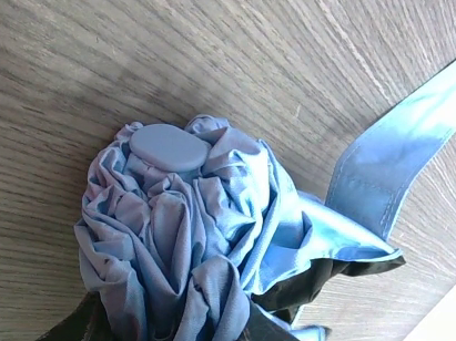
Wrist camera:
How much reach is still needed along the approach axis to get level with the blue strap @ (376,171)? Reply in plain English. Depth-wise, along the approach, the blue strap @ (376,171) lies in front of the fingers by 6.6 cm.
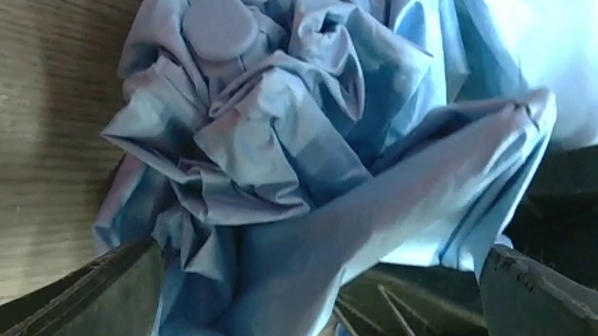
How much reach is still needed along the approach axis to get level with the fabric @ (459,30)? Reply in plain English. Depth-wise, along the approach, the fabric @ (459,30) lies in front of the fingers by 8.5 cm.
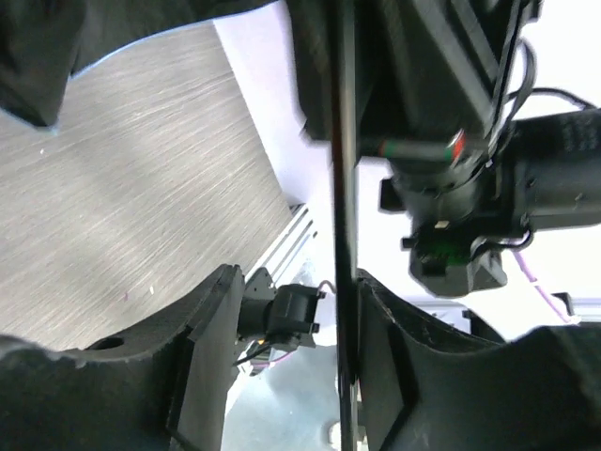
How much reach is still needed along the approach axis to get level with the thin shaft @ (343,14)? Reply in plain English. Depth-wise, along the approach, the thin shaft @ (343,14) lies in front of the fingers by 2.8 cm.
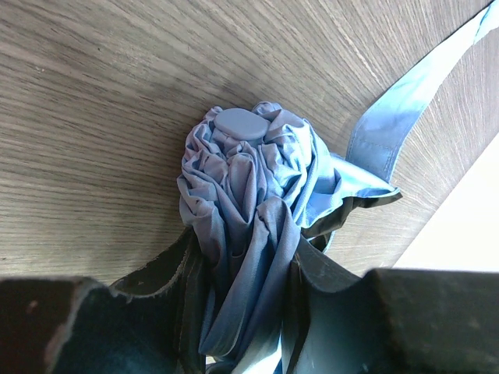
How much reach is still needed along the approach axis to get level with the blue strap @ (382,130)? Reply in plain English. Depth-wise, along the approach, the blue strap @ (382,130) lies in front of the fingers by 8.0 cm.
